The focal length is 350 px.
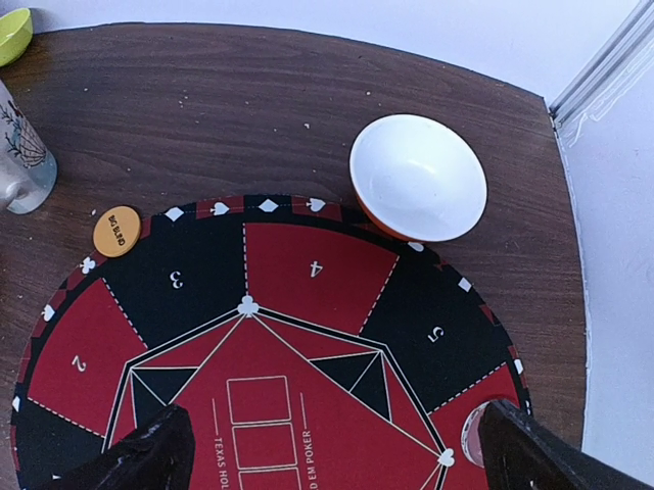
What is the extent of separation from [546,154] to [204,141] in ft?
1.316

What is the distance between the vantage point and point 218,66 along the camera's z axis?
34.8 centimetres

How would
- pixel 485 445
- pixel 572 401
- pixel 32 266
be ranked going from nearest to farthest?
1. pixel 485 445
2. pixel 32 266
3. pixel 572 401

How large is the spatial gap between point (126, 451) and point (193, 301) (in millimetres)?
204

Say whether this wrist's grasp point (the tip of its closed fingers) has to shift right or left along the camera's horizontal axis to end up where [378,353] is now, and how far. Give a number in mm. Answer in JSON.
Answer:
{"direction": "right", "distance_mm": 35}

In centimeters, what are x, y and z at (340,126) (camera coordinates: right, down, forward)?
(0.9, -11.7, 33.8)

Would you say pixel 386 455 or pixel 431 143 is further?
pixel 431 143

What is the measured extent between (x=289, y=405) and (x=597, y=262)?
0.406 meters

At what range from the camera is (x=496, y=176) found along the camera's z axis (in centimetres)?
34.7

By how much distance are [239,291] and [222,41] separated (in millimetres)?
310

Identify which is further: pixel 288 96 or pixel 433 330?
pixel 288 96

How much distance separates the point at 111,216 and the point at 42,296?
0.102m

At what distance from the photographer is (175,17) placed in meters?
0.371

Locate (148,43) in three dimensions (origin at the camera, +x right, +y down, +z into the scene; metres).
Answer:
(-0.235, -0.255, 0.353)

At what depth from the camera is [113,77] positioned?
0.328 metres

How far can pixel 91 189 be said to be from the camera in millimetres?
278

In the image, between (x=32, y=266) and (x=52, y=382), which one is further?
(x=32, y=266)

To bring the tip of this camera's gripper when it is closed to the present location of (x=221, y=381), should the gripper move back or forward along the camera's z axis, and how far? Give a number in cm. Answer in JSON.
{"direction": "forward", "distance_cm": 14.8}

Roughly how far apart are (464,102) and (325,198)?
0.741 feet

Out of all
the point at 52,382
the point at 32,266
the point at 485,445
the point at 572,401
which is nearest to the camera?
the point at 485,445

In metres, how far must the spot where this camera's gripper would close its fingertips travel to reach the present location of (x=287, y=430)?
0.170

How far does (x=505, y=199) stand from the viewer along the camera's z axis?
1.109ft

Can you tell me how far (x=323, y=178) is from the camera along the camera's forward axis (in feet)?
1.031

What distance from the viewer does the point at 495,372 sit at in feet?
0.883

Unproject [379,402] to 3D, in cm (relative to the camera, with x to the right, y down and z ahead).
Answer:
(3.7, 12.6, 25.0)

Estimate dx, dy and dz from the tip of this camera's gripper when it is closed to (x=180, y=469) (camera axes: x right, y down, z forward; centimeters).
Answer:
(-4.8, 1.5, -0.9)

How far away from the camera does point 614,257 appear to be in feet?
1.082
